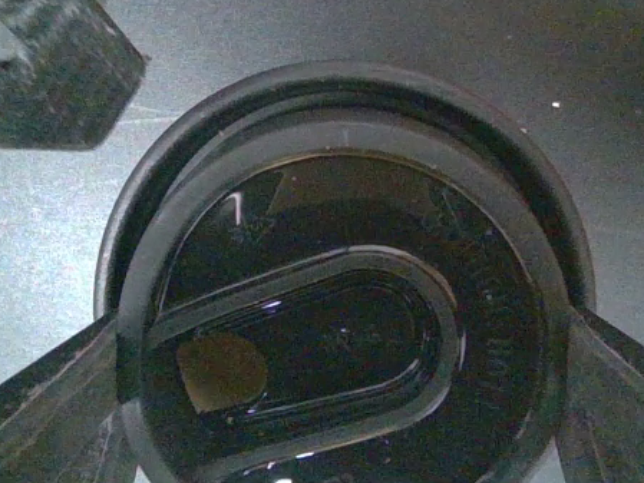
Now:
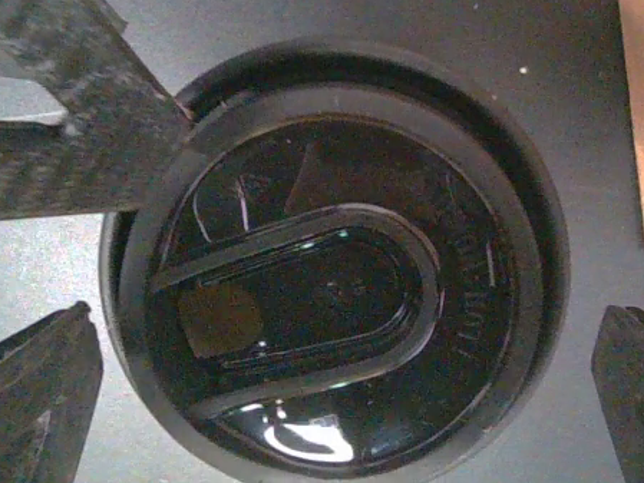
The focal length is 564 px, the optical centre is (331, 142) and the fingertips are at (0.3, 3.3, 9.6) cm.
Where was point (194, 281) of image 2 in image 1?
[193, 333]
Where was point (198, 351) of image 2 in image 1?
[200, 406]
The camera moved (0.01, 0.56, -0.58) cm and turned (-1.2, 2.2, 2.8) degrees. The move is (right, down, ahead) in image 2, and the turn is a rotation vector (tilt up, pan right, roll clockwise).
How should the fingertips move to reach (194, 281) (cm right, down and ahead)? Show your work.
In image 1: (193, 333)
Lens distortion: small
With the camera's turn undone = (193, 333) rotated by (1.2, -2.2, -2.8) degrees = (180, 329)
Parallax in y = 329 - 281 = 48 px
Pixels from centre = 329 - 142 = 187 px
Depth = (focal length * move down - pixels from centre * move ahead) / parallax = (564 * 0.56 - 187 * (-0.58)) / 48 = (315.84 - (-108.46)) / 48 = 424.3 / 48 = 8.8 cm
Right of the camera = (x - centre x) * depth / focal length = (194 - 331) * 8.8 / 564 = -2.1 cm
Down from the camera = (y - centre y) * depth / focal length = (281 - 142) * 8.8 / 564 = 2.2 cm
Offset = (right, down, depth) - fingertips = (-2.1, 2.2, 8.8) - (0.3, 3.3, 9.6) = (-2.4, -1.1, -0.8) cm
Would closing now pinch that exact spot? maybe
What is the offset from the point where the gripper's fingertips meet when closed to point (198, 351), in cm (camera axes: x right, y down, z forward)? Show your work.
In image 1: (200, 406)
Lens distortion: small
With the camera's turn undone = (200, 406) rotated by (1.2, -2.2, -2.8) degrees = (191, 401)
Parallax in y = 401 - 351 = 50 px
Pixels from centre = 401 - 142 = 259 px
Depth = (focal length * move down - pixels from centre * move ahead) / parallax = (564 * 0.56 - 259 * (-0.58)) / 50 = (315.84 - (-150.22)) / 50 = 466.06 / 50 = 9.3 cm
Right of the camera = (x - centre x) * depth / focal length = (198 - 331) * 9.3 / 564 = -2.2 cm
Down from the camera = (y - centre y) * depth / focal length = (351 - 142) * 9.3 / 564 = 3.4 cm
Offset = (right, down, depth) - fingertips = (-2.2, 3.4, 9.3) - (0.3, 3.3, 9.6) = (-2.5, 0.1, -0.3) cm
Would closing now pinch that exact spot? maybe
